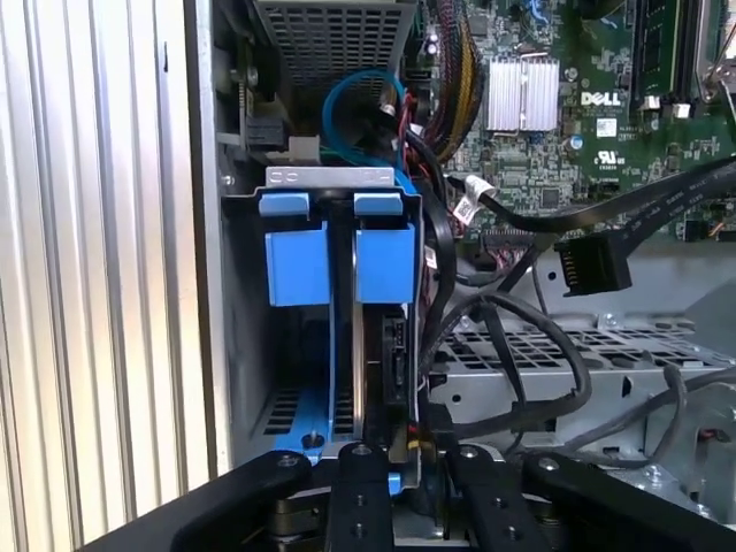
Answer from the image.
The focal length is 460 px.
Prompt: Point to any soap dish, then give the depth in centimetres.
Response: soap dish not found

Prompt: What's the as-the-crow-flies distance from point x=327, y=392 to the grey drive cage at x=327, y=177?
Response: approx. 14.1 centimetres

